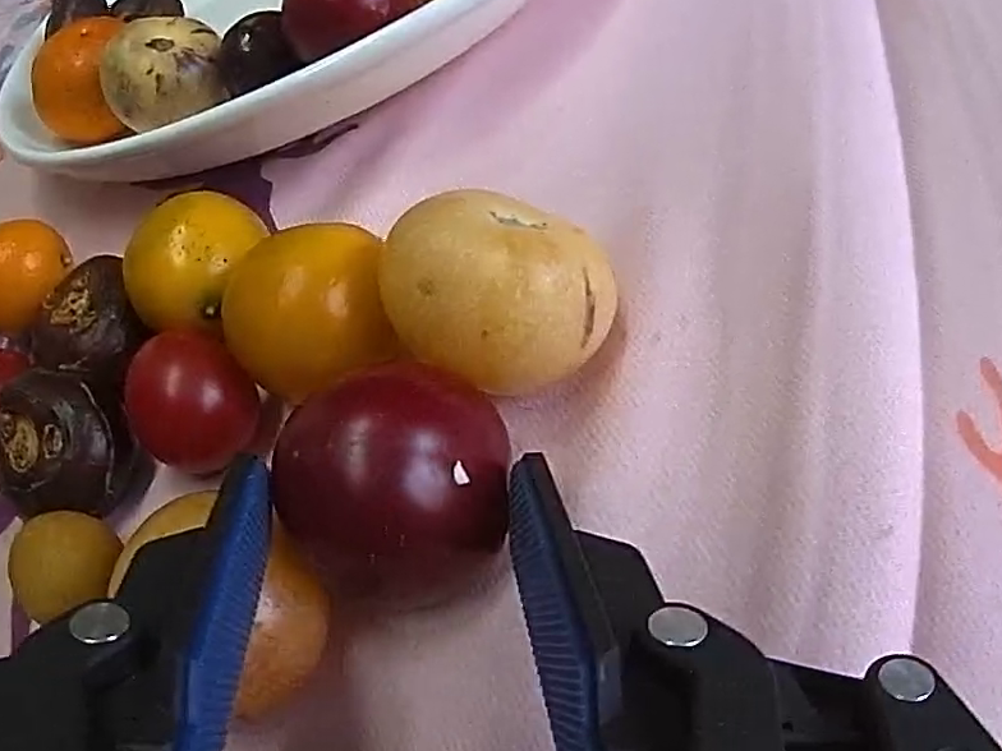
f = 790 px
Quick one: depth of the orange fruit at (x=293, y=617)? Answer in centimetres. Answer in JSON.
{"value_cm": 12.2}

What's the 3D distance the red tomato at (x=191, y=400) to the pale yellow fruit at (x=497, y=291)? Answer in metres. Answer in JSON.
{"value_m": 0.068}

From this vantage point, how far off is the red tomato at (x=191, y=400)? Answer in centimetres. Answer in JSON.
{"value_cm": 15.6}

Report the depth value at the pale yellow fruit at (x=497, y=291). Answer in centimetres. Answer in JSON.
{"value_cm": 13.0}

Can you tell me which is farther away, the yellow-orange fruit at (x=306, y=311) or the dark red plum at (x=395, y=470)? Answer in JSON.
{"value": "yellow-orange fruit"}

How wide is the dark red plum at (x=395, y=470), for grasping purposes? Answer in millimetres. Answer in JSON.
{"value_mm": 38}

